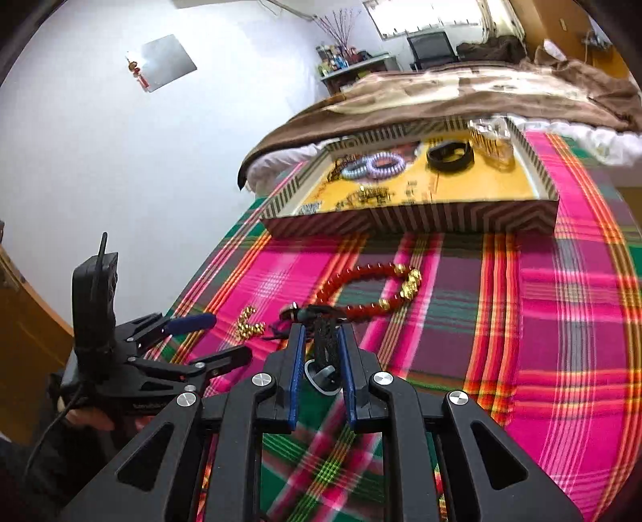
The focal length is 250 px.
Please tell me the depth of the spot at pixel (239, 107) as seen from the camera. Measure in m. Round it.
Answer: 1.39 metres
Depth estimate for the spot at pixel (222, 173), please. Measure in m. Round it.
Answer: 1.39 metres
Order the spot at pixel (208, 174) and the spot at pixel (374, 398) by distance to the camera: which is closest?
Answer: The spot at pixel (374, 398)
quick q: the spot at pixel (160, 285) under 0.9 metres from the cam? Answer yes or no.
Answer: No
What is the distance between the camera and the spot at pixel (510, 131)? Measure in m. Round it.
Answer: 0.19 metres
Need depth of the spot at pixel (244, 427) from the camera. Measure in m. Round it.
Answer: 0.05 metres
